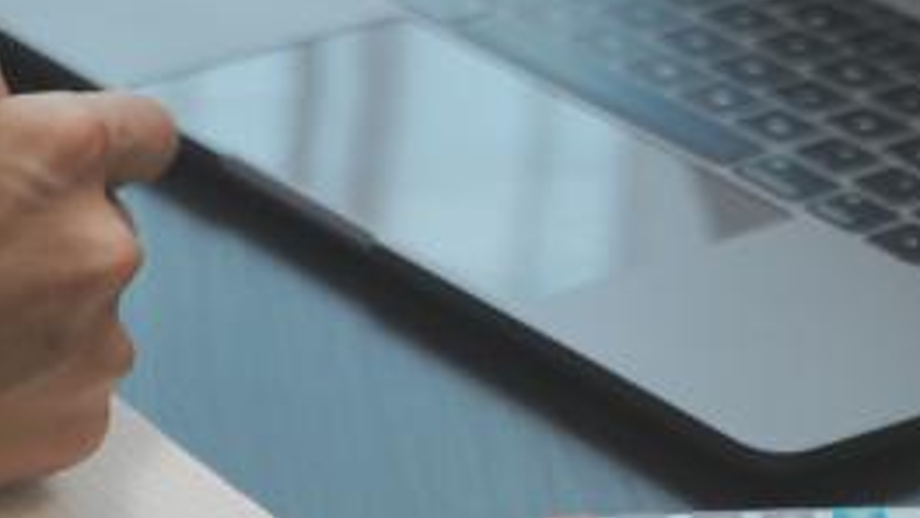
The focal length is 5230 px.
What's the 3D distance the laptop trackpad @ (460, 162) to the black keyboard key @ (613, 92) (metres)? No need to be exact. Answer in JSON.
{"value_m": 0.05}
